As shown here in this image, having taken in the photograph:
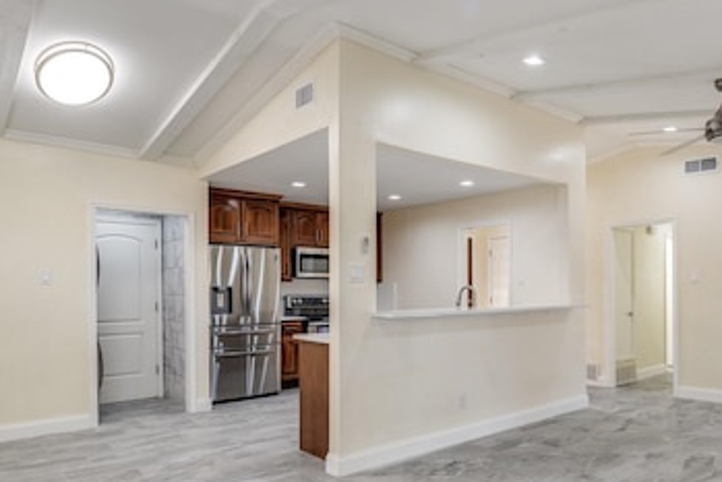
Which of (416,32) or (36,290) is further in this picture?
(36,290)

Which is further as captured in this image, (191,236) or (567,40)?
(191,236)

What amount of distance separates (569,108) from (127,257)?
5.17 metres

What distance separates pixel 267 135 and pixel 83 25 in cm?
150

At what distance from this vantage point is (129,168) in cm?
590

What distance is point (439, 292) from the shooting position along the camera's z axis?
301 inches

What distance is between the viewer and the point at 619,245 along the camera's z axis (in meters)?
7.13

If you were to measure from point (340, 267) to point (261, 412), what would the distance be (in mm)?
2670

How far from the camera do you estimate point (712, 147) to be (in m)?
6.05

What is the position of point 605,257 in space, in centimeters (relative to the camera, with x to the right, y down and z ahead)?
(324, 23, 700)

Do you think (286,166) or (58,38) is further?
(286,166)

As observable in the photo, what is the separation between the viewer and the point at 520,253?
631cm

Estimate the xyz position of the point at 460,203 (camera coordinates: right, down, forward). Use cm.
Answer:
(136, -47, 732)

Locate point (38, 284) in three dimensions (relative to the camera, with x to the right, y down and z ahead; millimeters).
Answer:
(-2804, 421, 5351)

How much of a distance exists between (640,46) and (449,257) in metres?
4.15

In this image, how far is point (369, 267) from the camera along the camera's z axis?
13.4ft

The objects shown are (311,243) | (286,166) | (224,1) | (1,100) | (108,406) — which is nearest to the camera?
(224,1)

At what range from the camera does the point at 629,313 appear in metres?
7.21

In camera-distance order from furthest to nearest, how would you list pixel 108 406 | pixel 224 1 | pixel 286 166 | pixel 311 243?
pixel 311 243 > pixel 108 406 > pixel 286 166 > pixel 224 1

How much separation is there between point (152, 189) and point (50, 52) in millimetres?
2012

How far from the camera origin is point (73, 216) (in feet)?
18.3

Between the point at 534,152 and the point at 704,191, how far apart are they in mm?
2428

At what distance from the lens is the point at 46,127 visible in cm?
524
